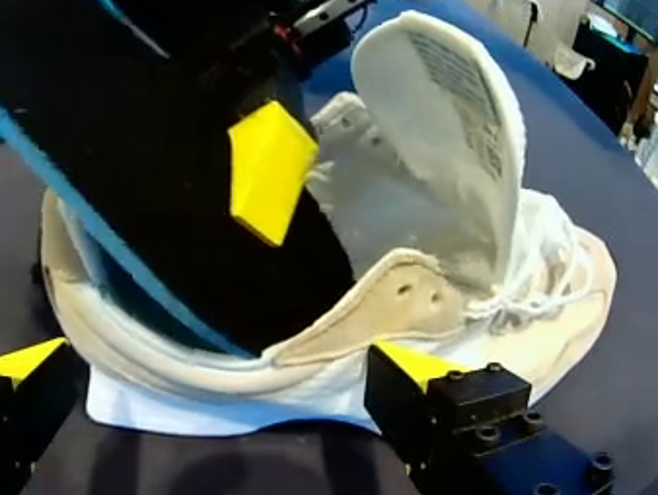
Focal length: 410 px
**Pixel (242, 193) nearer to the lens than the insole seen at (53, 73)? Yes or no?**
No

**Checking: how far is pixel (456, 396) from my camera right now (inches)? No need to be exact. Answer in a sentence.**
Pixel (456, 396) appears at a camera distance of 3 inches.

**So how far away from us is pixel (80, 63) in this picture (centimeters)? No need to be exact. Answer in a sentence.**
In this image, the depth of pixel (80, 63) is roughly 8 centimeters.

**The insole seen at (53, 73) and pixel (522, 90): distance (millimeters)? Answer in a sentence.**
distance from the insole seen at (53, 73) to pixel (522, 90) is roughly 512 millimeters

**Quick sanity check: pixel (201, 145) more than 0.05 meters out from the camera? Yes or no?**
Yes

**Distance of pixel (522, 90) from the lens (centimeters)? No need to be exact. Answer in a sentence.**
Pixel (522, 90) sits 45 centimeters from the camera.

